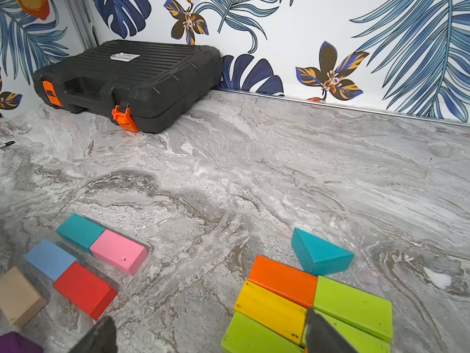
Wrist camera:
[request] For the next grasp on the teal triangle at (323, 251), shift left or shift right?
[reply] Right
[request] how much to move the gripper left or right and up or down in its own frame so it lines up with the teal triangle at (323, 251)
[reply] Right 10.5 cm, then down 6.5 cm
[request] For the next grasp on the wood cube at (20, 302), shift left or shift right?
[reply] Left
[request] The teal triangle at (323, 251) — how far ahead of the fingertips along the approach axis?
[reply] About 12.4 cm
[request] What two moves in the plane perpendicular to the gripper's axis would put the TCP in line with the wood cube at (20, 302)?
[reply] Left 19.3 cm, then down 11.2 cm
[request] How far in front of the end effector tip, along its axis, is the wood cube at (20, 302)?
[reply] About 10.5 cm
